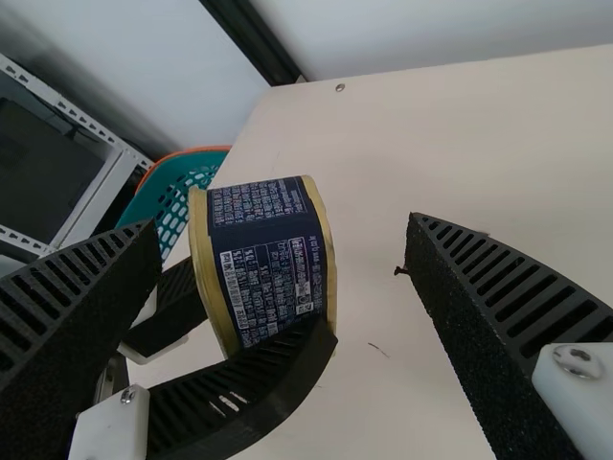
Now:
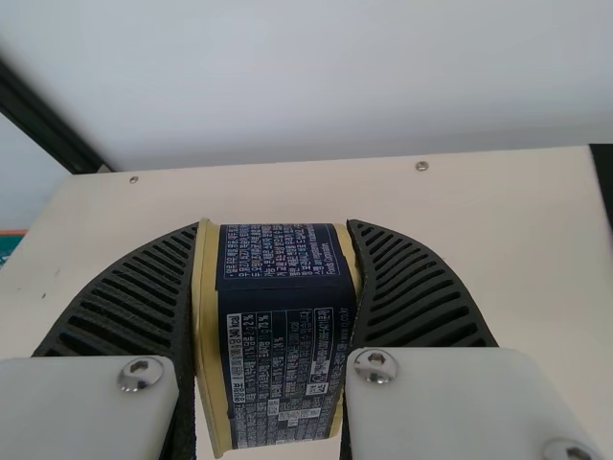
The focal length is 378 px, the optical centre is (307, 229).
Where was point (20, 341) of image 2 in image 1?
hidden
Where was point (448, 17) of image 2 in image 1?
out of view
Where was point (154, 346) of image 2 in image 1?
on the gripper
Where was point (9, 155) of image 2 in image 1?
[212, 71]
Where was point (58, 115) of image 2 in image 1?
[263, 16]
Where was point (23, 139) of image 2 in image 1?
[226, 50]
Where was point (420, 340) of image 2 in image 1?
on the gripper
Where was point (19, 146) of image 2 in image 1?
[222, 58]
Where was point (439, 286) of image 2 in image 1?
on the gripper
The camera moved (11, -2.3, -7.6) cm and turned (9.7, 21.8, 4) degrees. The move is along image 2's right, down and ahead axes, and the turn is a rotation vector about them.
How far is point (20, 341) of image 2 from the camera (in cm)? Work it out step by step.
In image 1: hidden, so can't triangulate
Depth: about 47.3 cm
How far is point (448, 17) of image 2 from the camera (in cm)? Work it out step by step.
In image 1: out of view, so can't triangulate
Depth: about 35.6 cm
